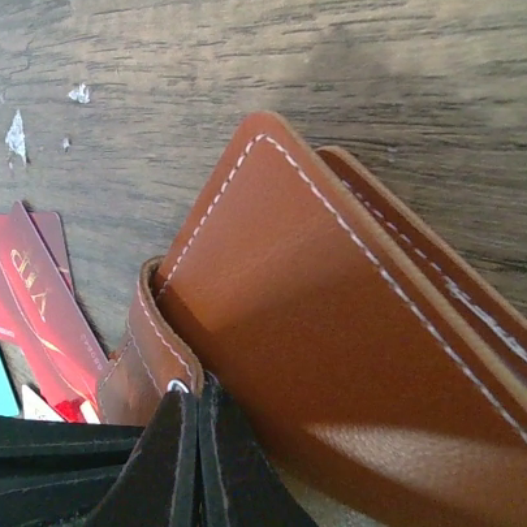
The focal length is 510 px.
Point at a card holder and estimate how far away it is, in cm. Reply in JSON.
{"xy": [387, 375], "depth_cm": 6.6}
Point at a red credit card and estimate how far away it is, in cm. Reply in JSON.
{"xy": [51, 312], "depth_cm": 17.7}
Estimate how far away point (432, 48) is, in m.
0.074
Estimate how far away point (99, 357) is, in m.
0.160
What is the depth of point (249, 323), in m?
0.086
